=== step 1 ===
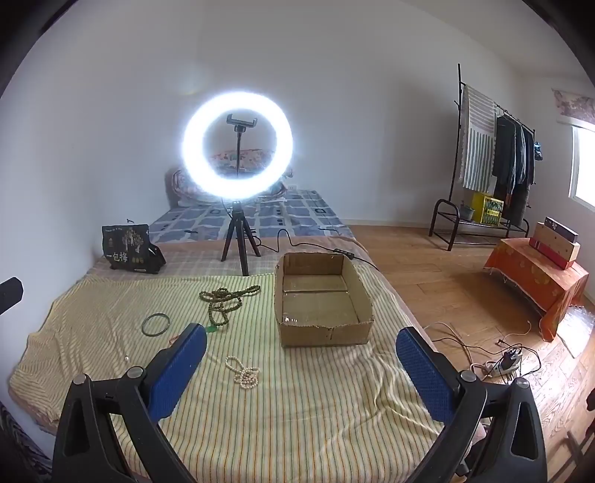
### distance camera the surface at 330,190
Around 74.2 inches

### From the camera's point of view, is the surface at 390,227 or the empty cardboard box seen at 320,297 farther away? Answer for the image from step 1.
The surface at 390,227

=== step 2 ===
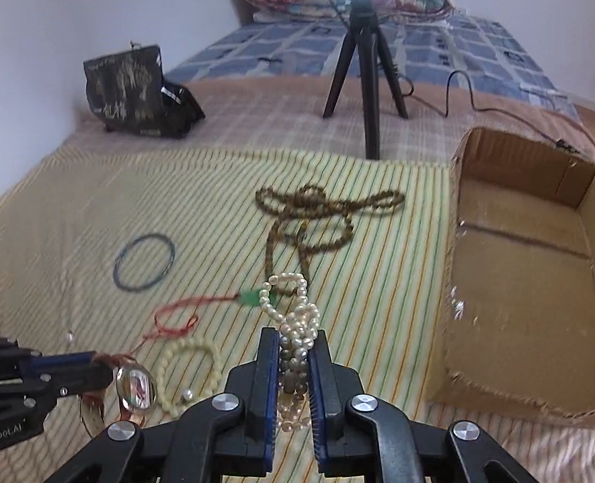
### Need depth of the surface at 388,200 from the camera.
Around 12.7 inches

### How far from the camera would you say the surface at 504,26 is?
Around 42.8 inches

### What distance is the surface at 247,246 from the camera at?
Around 12.0 inches

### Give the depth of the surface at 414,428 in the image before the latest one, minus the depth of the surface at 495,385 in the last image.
1.9 inches

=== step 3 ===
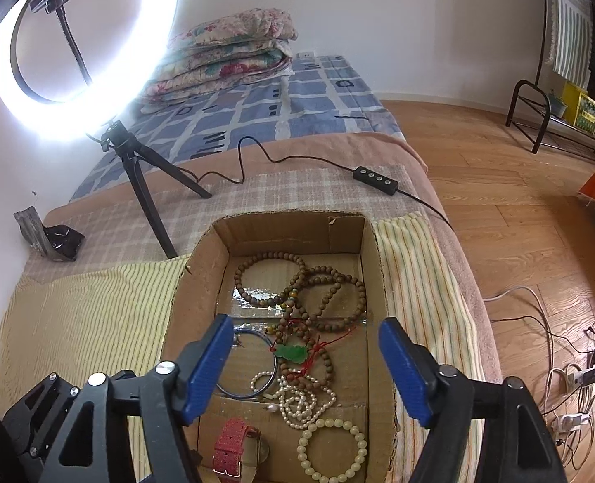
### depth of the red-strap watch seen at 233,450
Around 4.9 inches

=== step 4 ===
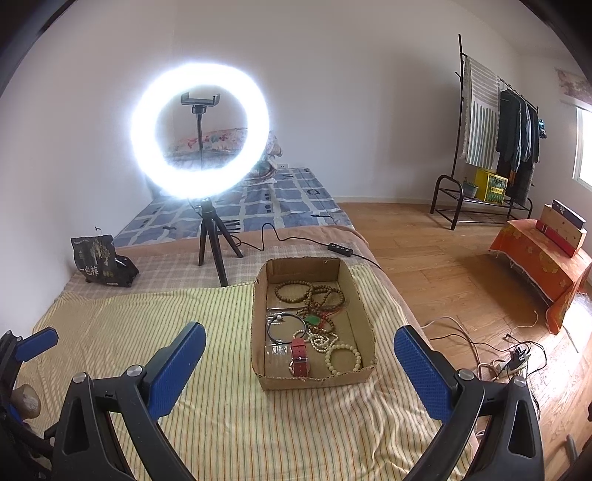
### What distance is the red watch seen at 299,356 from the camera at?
Around 11.2 inches

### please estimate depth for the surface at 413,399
Around 10.5 inches

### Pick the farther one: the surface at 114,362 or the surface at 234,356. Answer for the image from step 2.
The surface at 234,356

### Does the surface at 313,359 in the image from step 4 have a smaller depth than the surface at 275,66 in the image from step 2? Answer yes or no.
Yes

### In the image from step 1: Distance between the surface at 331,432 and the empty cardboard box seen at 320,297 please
Around 12.2 inches

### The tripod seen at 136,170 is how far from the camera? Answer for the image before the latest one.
Around 10.5 inches

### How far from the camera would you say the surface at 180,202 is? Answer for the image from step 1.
Around 50.0 inches

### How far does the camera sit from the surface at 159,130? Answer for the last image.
Around 44.0 inches

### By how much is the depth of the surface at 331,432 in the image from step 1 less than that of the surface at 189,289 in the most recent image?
9.0 inches

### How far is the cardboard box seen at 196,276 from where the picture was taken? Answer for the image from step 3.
Around 9.3 inches

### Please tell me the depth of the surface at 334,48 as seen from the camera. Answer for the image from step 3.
Around 44.3 inches

